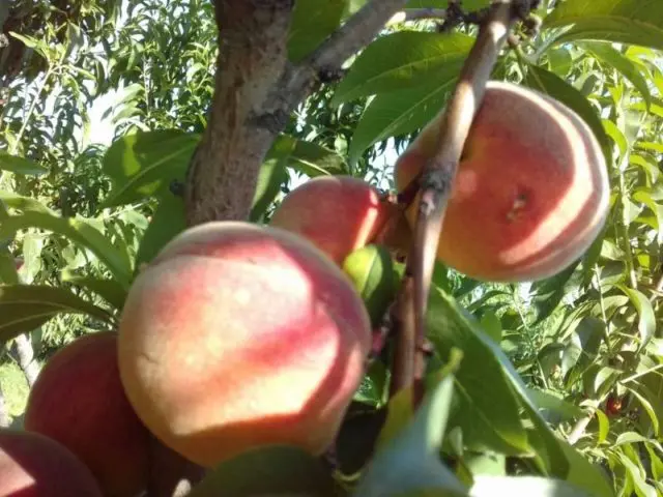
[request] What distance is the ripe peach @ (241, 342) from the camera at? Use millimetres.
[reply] 393 mm
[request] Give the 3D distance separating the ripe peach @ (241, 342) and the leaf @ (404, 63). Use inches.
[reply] 8.8 in
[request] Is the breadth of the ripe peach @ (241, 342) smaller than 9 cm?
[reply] Yep
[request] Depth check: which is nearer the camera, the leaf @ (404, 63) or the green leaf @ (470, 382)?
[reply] The green leaf
